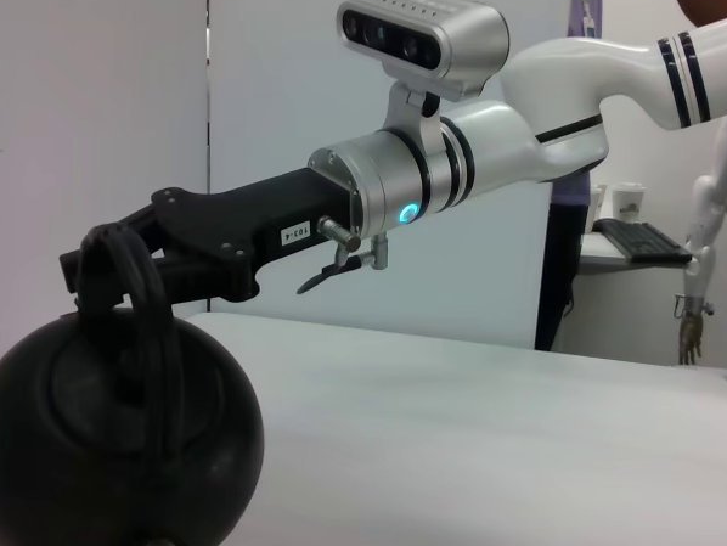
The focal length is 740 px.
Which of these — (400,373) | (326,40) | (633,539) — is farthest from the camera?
(326,40)

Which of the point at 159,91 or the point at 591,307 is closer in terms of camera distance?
the point at 159,91

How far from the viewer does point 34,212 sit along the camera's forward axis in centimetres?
60.6

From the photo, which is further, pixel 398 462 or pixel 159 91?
pixel 159 91

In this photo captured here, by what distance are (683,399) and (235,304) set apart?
0.511 meters

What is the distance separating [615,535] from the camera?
458 millimetres

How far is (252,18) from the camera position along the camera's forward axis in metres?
0.843

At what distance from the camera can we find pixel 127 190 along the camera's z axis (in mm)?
728

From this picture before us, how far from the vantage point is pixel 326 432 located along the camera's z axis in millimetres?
582

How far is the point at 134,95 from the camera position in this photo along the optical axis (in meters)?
0.726

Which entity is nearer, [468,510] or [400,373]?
[468,510]

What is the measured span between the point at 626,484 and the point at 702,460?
8.3 centimetres

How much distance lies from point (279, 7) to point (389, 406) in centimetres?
47.1

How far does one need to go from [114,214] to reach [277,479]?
1.112 feet

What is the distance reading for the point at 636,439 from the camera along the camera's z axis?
1.959 feet

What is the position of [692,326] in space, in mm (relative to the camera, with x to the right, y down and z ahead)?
(1026, 168, 2349)

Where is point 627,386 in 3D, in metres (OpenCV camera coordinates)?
(0.252, 0.108, 0.716)

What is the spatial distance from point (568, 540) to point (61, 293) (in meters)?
0.459

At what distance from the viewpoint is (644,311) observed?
8.130 ft

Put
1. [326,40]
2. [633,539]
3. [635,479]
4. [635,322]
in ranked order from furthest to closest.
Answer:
[635,322] → [326,40] → [635,479] → [633,539]

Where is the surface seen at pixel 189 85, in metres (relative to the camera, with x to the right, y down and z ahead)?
(-0.194, -0.208, 0.825)

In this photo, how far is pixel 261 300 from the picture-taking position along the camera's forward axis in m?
0.906

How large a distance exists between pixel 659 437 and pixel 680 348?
1964mm
